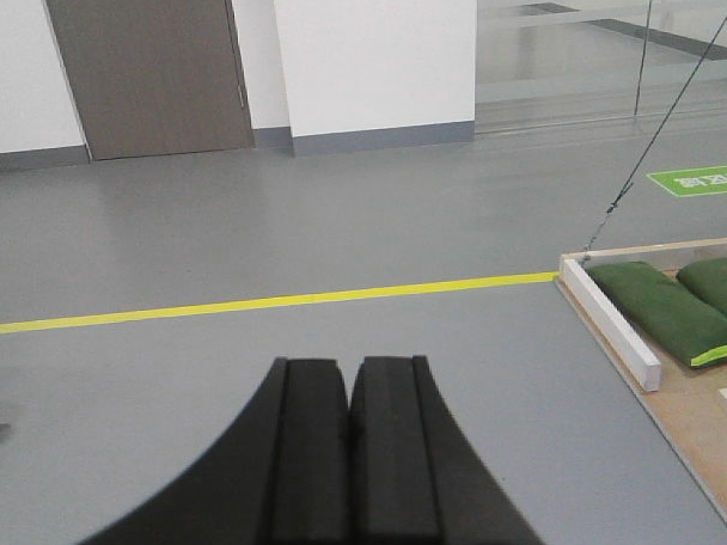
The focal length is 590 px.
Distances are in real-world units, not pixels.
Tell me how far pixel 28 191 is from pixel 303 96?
143.7 cm

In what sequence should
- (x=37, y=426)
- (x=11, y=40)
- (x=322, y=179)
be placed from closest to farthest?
1. (x=37, y=426)
2. (x=322, y=179)
3. (x=11, y=40)

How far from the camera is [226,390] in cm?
147.9

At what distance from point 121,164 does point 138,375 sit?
6.334 ft

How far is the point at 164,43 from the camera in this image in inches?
115.79

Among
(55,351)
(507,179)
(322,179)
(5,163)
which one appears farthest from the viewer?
(5,163)

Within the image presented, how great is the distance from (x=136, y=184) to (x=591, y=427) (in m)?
2.35

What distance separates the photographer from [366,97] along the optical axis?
2.90 meters

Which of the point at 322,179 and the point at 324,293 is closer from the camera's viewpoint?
the point at 324,293

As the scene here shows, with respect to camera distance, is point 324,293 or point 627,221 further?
point 627,221

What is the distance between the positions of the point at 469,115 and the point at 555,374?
1855 mm

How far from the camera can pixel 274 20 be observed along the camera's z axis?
2923mm

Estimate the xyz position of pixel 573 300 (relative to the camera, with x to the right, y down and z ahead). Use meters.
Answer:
(0.593, 0.078, 1.701)

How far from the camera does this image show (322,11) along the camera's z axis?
269.9 cm

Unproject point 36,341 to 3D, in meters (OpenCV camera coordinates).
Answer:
(-0.960, 0.201, 1.737)

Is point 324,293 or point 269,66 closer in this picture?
point 324,293

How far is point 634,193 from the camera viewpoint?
2.32m

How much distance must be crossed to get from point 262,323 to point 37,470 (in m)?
0.66

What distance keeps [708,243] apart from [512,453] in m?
0.98

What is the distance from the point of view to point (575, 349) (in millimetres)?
1518

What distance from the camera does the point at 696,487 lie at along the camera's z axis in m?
1.14

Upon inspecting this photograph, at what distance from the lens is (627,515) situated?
1.10 m

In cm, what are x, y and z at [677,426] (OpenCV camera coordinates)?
(64.6, 31.6, 125.8)
